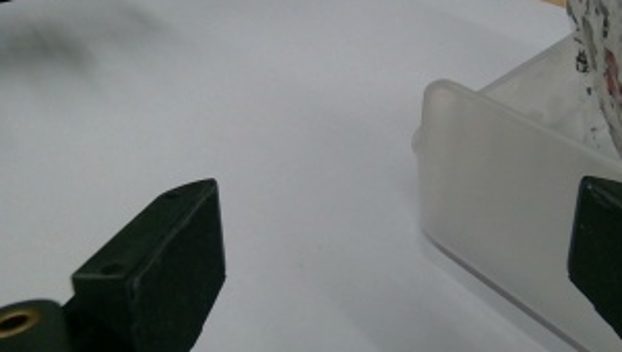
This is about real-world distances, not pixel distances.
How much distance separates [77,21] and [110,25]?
0.126 feet

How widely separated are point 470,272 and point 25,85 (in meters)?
0.346

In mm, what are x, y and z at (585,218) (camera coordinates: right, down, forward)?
(56, 9, 86)

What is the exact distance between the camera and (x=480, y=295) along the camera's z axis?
186mm

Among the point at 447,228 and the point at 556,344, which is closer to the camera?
the point at 556,344

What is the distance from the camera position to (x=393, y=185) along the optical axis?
0.791ft

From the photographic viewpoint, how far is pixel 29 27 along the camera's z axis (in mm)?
443

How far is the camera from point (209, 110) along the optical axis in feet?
1.029

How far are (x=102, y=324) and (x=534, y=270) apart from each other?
14.4cm

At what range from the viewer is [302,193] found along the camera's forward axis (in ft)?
0.797

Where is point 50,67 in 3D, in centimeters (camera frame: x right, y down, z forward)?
(-20.7, -8.7, 38.0)

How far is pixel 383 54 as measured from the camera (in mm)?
357

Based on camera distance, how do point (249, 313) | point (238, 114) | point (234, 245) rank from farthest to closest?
1. point (238, 114)
2. point (234, 245)
3. point (249, 313)

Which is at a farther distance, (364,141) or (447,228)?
(364,141)

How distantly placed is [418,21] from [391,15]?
2.8 centimetres

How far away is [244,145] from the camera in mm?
279

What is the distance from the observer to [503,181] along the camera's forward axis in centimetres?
14.8

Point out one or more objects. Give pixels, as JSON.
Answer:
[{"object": "packet", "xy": [616, 36]}]
